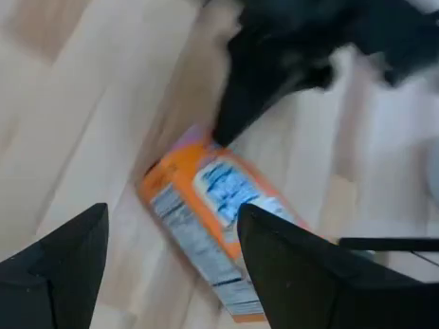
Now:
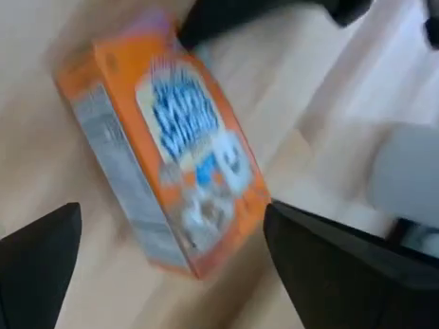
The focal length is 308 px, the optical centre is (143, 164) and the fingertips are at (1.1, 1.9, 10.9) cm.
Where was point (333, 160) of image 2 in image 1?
[383, 190]
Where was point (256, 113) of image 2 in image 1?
[292, 173]
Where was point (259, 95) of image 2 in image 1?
[287, 158]
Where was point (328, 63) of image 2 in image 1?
[334, 118]
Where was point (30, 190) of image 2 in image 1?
[140, 281]
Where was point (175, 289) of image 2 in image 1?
out of view
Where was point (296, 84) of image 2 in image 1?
[315, 142]
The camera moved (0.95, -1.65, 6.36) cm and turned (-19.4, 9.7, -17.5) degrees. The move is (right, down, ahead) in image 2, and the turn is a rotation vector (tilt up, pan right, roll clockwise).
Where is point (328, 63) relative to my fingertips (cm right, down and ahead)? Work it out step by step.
Match in image 1: (334, 118)
Lens distortion: small
Without the rotation = (334, 118) rotated by (19.4, -9.7, 17.5) degrees = (300, 67)
Shift in x = 300 - 328 = -28 px
Pixels from centre = 300 - 143 = 157 px
Depth = (focal length * move right - pixels from centre * move ahead) / shift = (308 * 0.95 - 157 * 6.36) / (-28) = (292.6 - 998.52) / (-28) = -705.92 / (-28) = 25.2 cm
Right of the camera: about 15.3 cm
Down from the camera: about -8.3 cm
Offset = (right, down, depth) - fingertips = (15.3, -8.3, 25.2) - (1.1, 1.9, 10.9) = (14.2, -10.2, 14.3) cm
Between the fingers? no
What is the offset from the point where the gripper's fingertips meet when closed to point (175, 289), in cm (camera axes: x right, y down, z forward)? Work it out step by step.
Match in image 1: out of view, so can't triangulate
Depth by eye: about 22.3 cm
Right of the camera = (x - centre x) * depth / focal length = (175 - 143) * 22.3 / 308 = 2.3 cm
Down from the camera = (y - centre y) * depth / focal length = (289 - 164) * 22.3 / 308 = 9.1 cm
Offset = (right, down, depth) - fingertips = (2.3, 9.1, 22.3) - (1.1, 1.9, 10.9) = (1.2, 7.2, 11.4) cm
Between the fingers? no
